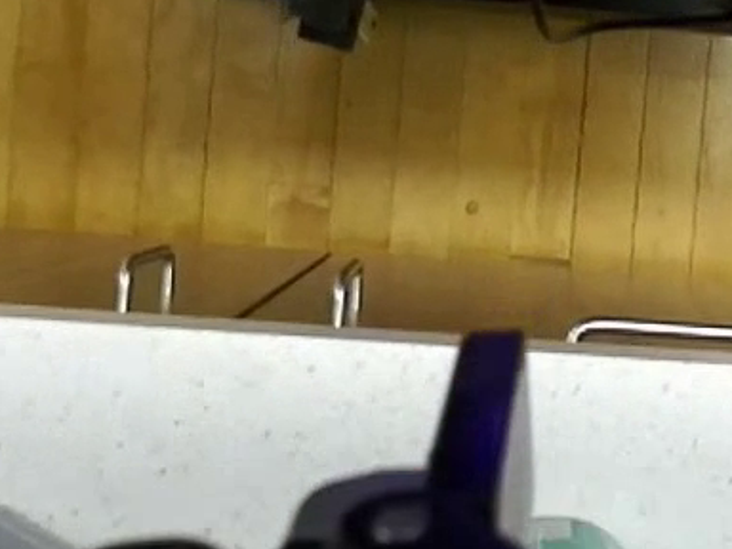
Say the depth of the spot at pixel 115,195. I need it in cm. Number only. 136
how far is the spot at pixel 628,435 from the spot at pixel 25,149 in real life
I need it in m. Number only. 0.98
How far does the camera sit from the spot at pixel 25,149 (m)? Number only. 1.37
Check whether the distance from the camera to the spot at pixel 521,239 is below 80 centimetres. No.
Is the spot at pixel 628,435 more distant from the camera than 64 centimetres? No.
